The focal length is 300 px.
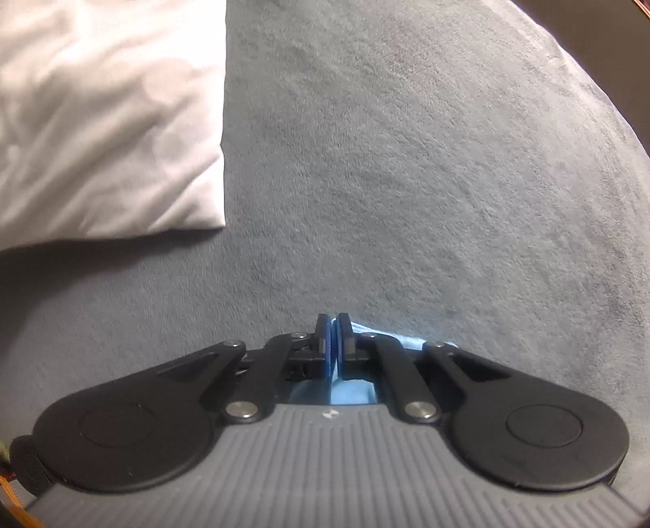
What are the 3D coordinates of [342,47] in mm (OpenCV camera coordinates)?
(9, -164, 199)

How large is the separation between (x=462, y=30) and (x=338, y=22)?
0.410ft

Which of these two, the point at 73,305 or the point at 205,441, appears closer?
the point at 205,441

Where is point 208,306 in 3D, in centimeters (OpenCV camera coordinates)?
(-6.8, 2.8, 15.6)

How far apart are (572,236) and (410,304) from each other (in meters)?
0.153

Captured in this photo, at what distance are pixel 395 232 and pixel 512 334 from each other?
0.337 ft

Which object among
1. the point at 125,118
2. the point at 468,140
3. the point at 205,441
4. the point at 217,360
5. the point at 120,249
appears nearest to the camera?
the point at 205,441

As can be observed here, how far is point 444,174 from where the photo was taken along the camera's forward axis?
0.599 ft

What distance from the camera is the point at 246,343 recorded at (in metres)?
0.154

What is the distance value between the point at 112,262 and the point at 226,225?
8.1cm

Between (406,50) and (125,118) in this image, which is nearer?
(125,118)

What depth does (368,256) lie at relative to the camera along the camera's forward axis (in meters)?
0.168

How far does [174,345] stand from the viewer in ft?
0.493

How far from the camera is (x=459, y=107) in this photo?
0.639ft

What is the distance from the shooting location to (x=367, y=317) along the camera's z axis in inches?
6.37

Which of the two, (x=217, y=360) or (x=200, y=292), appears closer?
(x=217, y=360)

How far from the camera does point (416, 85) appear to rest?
0.642 feet

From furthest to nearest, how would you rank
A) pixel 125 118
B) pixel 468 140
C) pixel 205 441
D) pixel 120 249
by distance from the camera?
1. pixel 468 140
2. pixel 120 249
3. pixel 125 118
4. pixel 205 441

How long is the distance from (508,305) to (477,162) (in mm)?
99

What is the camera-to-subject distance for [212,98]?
0.501 ft

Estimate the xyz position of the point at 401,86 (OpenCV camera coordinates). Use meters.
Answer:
(0.052, -0.123, 0.194)

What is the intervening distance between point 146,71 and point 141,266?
0.379 feet

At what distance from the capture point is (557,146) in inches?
7.81
